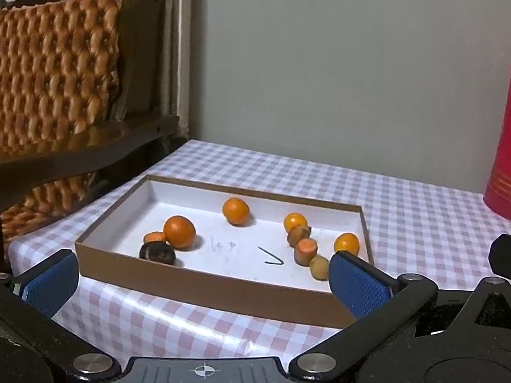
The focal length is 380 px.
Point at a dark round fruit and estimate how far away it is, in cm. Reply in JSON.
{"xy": [158, 251], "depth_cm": 41.9}
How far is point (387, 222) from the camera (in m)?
0.555
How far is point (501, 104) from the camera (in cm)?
61.2
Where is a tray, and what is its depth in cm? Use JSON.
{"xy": [237, 284], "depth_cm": 35.7}
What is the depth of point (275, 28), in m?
0.801
